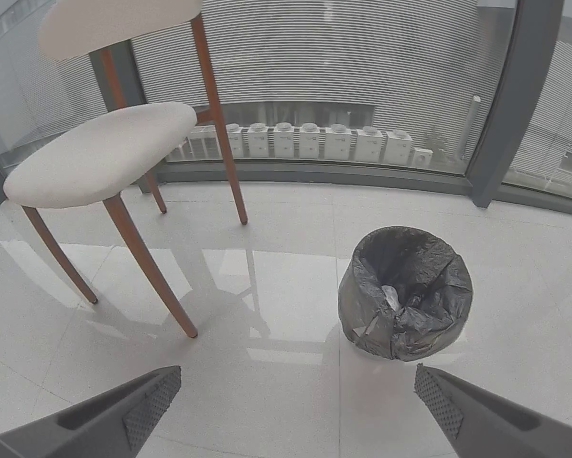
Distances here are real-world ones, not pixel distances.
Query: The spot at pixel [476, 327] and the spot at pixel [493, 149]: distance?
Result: approx. 70.7 centimetres
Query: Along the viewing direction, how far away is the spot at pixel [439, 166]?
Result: approx. 99.9 centimetres
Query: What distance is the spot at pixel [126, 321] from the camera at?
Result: approx. 57.3 centimetres
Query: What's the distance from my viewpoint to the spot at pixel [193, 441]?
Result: approx. 37.6 centimetres
